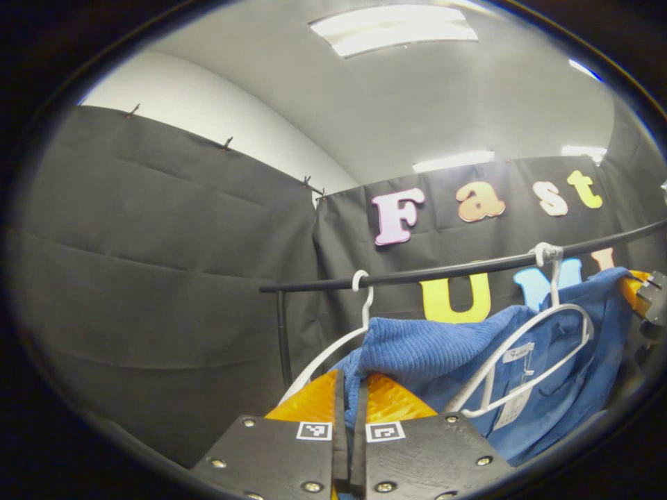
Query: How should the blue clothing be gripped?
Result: gently, by a fold of fabric
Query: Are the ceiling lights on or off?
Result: on
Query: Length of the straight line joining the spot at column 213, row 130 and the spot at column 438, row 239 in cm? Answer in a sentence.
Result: The distance of the spot at column 213, row 130 from the spot at column 438, row 239 is about 137 centimetres.
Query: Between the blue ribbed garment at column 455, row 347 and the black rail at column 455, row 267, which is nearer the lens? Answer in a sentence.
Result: Checking the black rail at column 455, row 267 against the blue ribbed garment at column 455, row 347, the one with less depth is the blue ribbed garment.
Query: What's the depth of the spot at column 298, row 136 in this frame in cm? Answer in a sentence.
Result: The photo places the spot at column 298, row 136 at a depth of 181 centimetres.
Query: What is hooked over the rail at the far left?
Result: a white hanger
